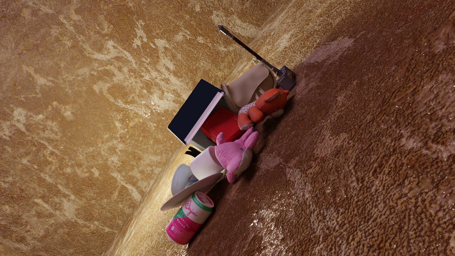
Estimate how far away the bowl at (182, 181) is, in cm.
141.1
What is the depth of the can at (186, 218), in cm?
104.6
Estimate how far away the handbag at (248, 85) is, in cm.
123.5
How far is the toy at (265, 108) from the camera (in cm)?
103.7
